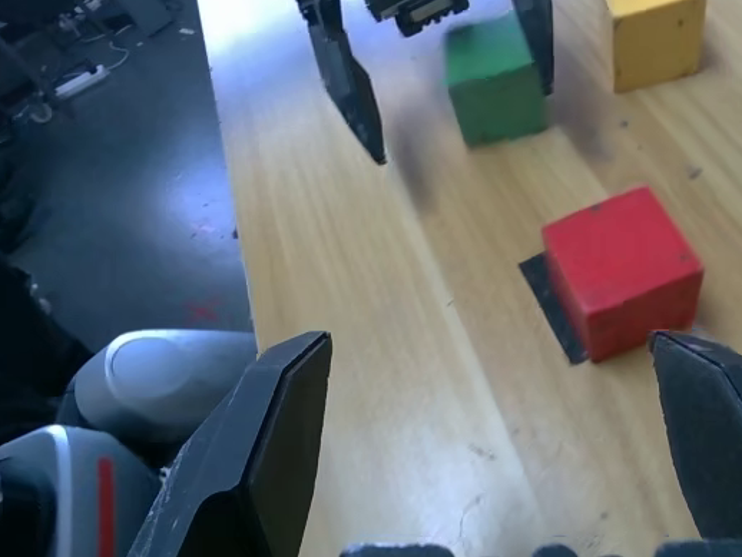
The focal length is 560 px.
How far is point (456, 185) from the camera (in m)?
0.283
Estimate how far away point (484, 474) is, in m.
0.209
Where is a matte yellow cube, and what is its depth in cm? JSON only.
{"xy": [658, 22], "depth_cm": 24.9}
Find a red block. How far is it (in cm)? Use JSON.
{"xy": [626, 274], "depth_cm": 18.8}
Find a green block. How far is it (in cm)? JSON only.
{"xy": [492, 73], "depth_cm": 25.5}
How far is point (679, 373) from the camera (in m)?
0.110
